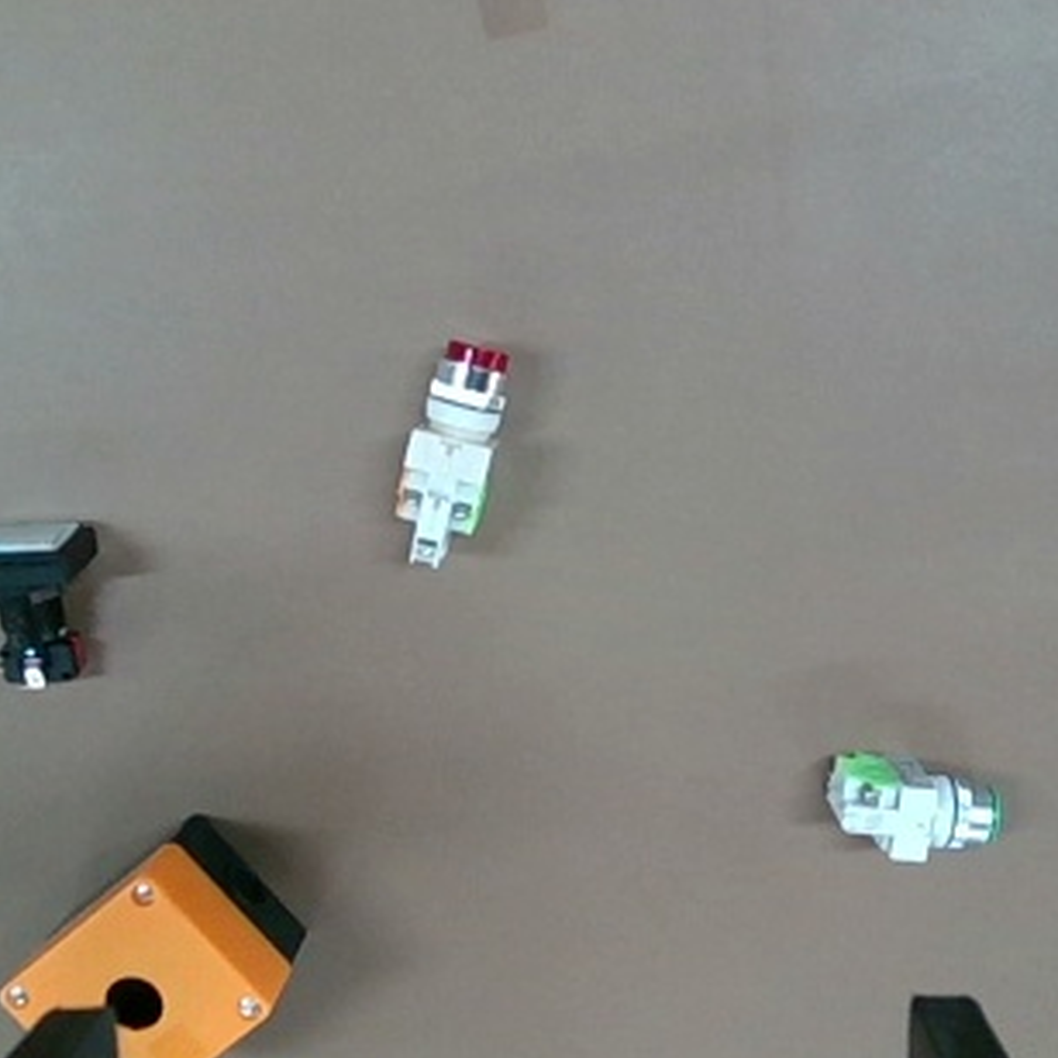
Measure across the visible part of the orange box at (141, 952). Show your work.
Real size ≈ 7.1 cm
Edges: (98, 901), (223, 1048)
Apparent size = sqrt((223 - 98)^2 + (1048 - 901)^2) = 193 px
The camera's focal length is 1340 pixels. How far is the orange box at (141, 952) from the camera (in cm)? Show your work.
Distance from the camera = focal length * real size / apparent size = 1340 * 7.1 / 193 = 49.3 cm
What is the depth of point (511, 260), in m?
0.509
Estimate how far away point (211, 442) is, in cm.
52.2
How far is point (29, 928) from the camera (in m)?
0.558
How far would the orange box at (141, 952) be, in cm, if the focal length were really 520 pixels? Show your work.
Distance from the camera = focal length * real size / apparent size = 520 * 7.1 / 193 = 19.1 cm
